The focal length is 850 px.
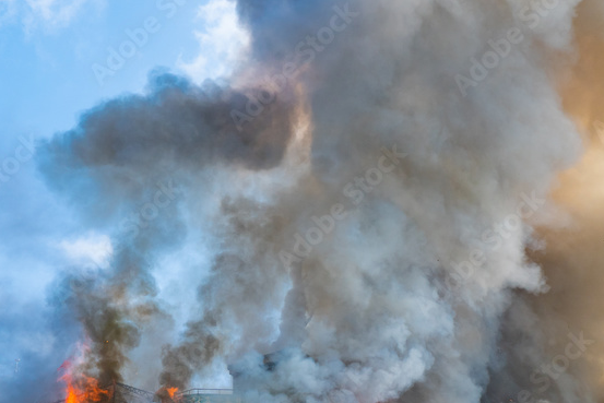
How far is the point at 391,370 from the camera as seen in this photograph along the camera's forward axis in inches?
1763

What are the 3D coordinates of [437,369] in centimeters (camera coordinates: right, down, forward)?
(785, 987, 5010)

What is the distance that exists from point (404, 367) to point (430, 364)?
275 cm

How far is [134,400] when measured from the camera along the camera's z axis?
176 feet

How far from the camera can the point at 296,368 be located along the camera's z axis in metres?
43.4

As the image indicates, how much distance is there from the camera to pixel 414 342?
150 feet

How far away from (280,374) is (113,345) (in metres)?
14.5

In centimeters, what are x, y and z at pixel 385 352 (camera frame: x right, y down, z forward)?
(434, 798, 4497)

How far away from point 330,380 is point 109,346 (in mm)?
16394

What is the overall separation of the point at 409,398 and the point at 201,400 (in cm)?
1320

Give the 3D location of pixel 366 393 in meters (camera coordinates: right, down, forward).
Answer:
(3.33, 10.04, 44.24)

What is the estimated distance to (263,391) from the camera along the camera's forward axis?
43011 mm

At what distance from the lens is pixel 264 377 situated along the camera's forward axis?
4367 centimetres

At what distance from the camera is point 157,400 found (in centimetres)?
4729

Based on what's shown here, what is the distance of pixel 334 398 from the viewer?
43.4 metres

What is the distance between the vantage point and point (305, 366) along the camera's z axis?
43.6 m
